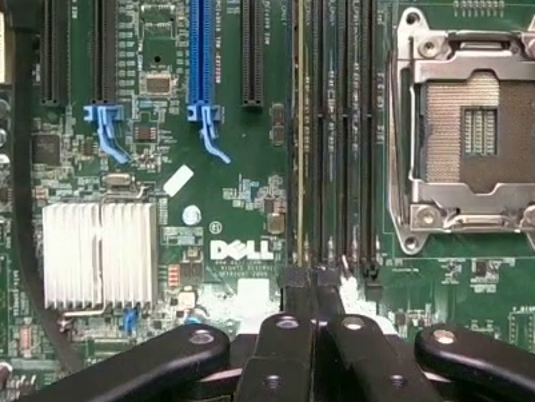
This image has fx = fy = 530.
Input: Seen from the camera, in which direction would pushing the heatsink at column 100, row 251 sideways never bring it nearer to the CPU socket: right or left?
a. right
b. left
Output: b. left
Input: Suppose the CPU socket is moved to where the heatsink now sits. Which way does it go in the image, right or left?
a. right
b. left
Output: b. left
